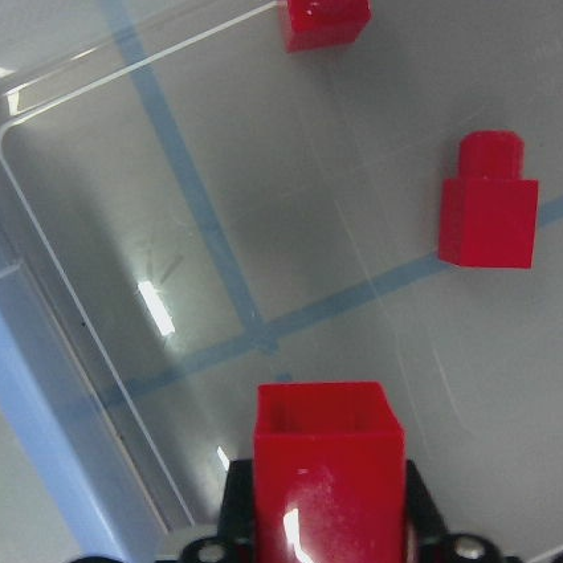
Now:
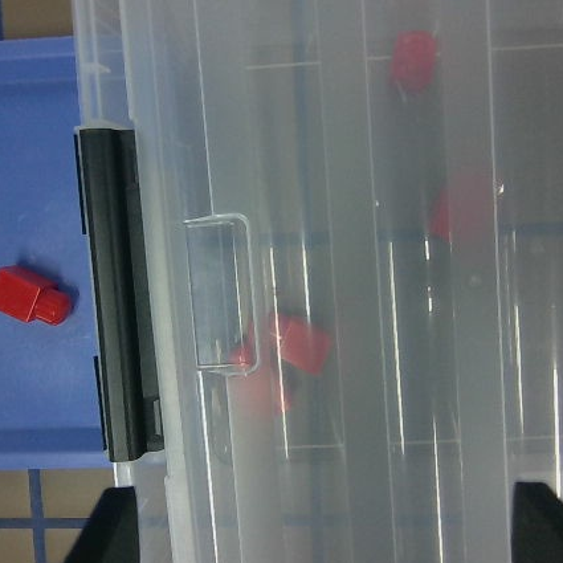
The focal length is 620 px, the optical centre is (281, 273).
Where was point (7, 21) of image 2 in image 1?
out of view
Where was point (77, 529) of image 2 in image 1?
out of view
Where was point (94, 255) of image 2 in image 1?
out of view
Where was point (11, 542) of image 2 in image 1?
out of view
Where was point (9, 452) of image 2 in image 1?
out of view
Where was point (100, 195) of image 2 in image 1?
out of view
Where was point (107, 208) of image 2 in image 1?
out of view
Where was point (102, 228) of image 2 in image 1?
out of view
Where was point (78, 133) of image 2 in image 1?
out of view
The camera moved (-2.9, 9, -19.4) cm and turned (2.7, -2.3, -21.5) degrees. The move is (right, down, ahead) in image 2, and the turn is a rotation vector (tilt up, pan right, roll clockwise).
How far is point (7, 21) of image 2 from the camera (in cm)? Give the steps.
Match in image 1: out of view, so can't triangulate
Depth ≈ 47.4 cm
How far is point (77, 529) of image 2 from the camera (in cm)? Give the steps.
Match in image 1: out of view, so can't triangulate
Depth ≈ 50.8 cm
